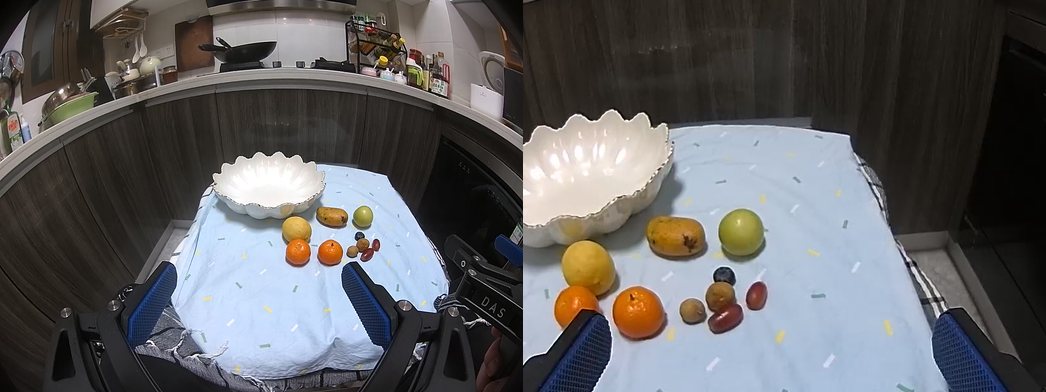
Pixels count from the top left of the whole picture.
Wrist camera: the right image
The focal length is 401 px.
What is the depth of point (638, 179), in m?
0.531
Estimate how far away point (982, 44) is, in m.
0.720
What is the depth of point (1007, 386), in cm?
6.8
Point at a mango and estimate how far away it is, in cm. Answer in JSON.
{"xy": [677, 236], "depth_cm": 39.9}
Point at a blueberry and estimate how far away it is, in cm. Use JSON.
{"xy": [725, 275], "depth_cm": 38.1}
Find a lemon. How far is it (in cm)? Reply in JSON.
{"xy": [587, 267], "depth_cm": 34.5}
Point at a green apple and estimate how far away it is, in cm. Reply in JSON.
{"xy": [741, 232], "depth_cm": 39.8}
